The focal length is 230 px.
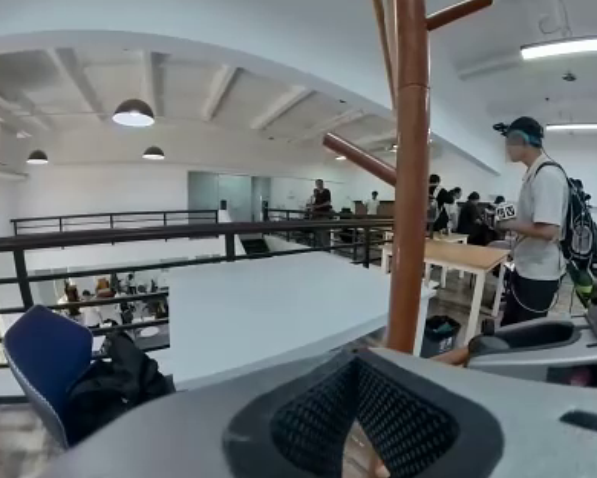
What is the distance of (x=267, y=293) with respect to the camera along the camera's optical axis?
3.128 feet

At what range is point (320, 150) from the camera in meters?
6.59

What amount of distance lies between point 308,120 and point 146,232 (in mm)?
5474

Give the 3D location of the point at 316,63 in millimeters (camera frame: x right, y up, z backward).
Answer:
(83, 1386, -1583)

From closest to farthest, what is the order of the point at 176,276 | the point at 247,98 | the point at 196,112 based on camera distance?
1. the point at 176,276
2. the point at 247,98
3. the point at 196,112

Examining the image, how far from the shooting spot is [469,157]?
3160mm

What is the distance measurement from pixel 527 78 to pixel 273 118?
17.609 feet

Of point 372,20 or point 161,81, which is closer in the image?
point 372,20

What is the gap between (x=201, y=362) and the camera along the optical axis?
20.03 inches

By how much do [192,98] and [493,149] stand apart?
6915 mm

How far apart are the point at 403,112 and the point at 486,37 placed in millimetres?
3820

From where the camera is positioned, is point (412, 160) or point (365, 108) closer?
point (412, 160)

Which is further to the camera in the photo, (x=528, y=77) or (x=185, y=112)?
(x=185, y=112)

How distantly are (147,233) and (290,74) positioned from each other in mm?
1471

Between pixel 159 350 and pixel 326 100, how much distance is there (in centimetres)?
513.2

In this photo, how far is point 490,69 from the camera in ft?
7.46

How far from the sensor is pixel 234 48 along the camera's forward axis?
1.29 meters

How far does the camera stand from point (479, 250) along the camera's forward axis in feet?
5.67

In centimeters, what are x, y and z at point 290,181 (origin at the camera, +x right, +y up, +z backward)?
(-26.5, 163.5, -658.4)

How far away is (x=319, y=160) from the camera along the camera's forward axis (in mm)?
6641

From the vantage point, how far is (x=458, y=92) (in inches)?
109.39

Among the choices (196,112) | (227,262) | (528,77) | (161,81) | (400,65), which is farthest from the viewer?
(196,112)

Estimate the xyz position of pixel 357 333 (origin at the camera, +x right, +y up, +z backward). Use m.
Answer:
(0.178, -0.301, -0.686)
